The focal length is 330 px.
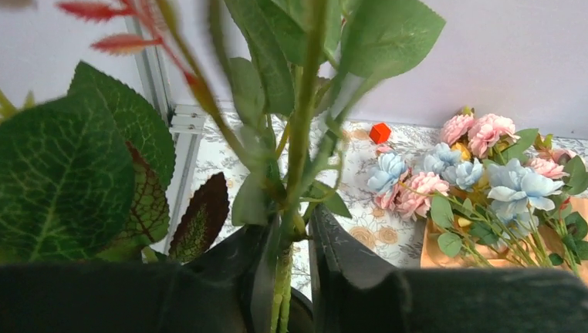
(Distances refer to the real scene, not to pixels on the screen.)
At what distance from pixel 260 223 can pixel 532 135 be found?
0.582 meters

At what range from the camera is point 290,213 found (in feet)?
0.408

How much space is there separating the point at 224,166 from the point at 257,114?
41.3cm

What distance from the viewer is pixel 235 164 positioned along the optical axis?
1.711 ft

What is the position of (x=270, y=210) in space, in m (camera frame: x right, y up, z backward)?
(-0.008, -0.016, -0.121)

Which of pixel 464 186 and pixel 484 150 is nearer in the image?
pixel 464 186

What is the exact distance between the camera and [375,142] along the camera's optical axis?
0.587 m

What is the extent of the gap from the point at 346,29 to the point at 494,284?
0.104 metres

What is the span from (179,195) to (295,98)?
0.400 metres

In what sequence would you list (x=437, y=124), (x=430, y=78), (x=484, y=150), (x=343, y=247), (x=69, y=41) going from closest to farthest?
(x=343, y=247)
(x=69, y=41)
(x=484, y=150)
(x=430, y=78)
(x=437, y=124)

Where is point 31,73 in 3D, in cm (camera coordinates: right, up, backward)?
(-22.1, 7.8, -28.1)

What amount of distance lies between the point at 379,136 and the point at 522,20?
27.3 cm

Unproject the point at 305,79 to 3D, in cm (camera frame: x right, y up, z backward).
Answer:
(0.4, 2.9, -11.2)

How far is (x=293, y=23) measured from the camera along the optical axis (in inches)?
4.34

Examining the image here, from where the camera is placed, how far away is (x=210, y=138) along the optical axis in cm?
55.1

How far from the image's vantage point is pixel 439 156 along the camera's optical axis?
0.515m

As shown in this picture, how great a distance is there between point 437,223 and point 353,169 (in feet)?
0.522

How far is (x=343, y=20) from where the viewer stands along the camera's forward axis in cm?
11.7

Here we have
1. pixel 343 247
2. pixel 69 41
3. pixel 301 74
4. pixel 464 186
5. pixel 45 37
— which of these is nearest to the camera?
pixel 343 247

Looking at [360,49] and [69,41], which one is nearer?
[360,49]

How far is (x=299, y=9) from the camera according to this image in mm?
110

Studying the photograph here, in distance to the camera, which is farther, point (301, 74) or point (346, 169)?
point (346, 169)

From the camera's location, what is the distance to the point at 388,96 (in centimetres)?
59.7
